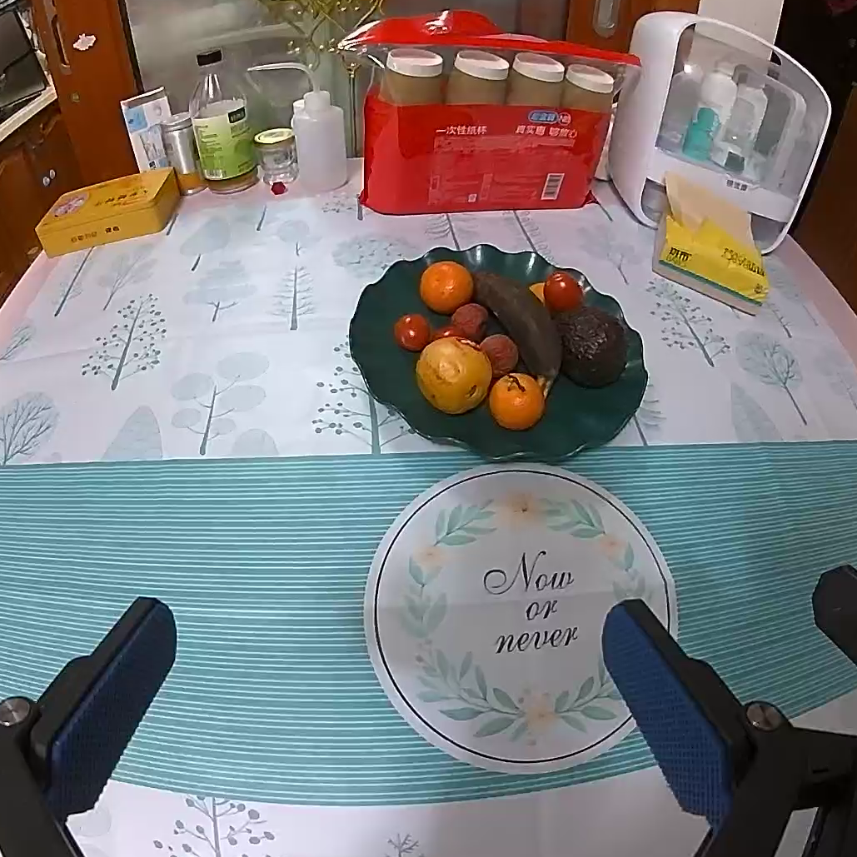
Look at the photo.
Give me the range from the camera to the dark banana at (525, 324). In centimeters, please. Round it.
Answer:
36 centimeters
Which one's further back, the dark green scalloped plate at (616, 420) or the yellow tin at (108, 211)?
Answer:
the yellow tin
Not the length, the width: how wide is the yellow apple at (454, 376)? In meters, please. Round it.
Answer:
0.05 meters
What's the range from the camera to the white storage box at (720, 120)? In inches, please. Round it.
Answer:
17 inches
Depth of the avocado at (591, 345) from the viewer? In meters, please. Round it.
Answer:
0.35 meters
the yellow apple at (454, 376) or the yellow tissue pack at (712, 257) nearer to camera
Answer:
the yellow apple
